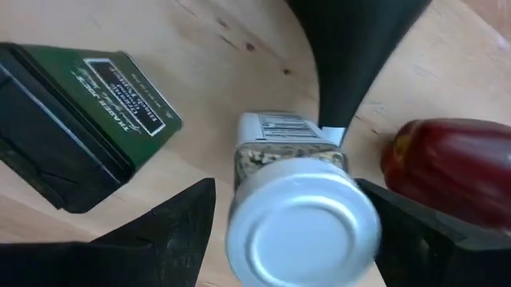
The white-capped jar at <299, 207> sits 4 centimetres from the gripper's fingertips.
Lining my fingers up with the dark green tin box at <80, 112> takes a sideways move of 7 centimetres left.
